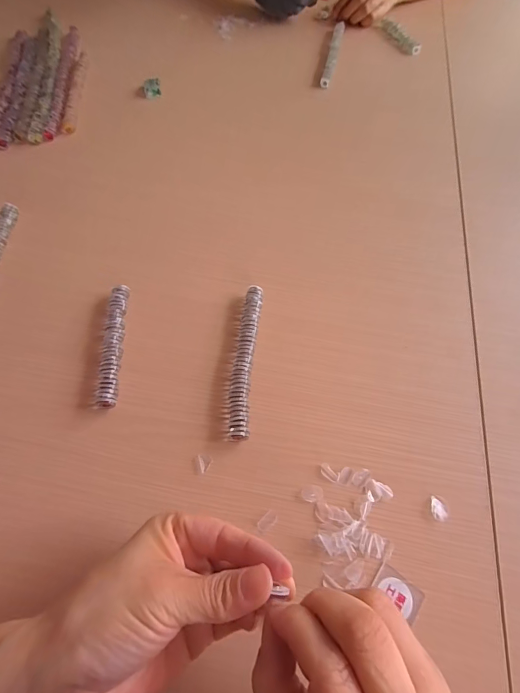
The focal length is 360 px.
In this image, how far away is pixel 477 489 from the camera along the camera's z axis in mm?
260

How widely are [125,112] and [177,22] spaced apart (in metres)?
0.256

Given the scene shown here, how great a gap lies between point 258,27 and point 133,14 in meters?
0.210

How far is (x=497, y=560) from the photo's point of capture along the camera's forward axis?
0.239 metres

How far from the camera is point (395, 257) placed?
364 mm

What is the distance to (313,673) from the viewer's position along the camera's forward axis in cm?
12.9

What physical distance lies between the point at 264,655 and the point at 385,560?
11.3cm

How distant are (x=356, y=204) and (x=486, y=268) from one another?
0.503 feet

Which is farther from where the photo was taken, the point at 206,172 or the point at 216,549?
the point at 206,172

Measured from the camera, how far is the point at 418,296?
0.338m

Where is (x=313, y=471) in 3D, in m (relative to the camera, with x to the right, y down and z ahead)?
(0.040, 0.092, 0.263)

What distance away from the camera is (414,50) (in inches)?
21.65

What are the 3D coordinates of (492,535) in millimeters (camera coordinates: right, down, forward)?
(159, 130, 245)

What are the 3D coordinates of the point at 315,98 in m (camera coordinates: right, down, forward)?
(0.077, -0.343, 0.494)

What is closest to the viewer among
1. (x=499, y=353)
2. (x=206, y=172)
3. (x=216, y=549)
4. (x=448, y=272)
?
(x=216, y=549)

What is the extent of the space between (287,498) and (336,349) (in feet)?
0.441

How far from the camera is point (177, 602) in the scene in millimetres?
159

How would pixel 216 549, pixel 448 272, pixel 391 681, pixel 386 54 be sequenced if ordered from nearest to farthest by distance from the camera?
pixel 391 681, pixel 216 549, pixel 448 272, pixel 386 54

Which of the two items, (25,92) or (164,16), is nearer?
(25,92)

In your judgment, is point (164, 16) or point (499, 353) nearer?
point (499, 353)

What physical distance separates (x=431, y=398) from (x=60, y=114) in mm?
533

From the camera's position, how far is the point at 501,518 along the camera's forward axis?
0.250 metres

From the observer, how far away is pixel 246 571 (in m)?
0.167
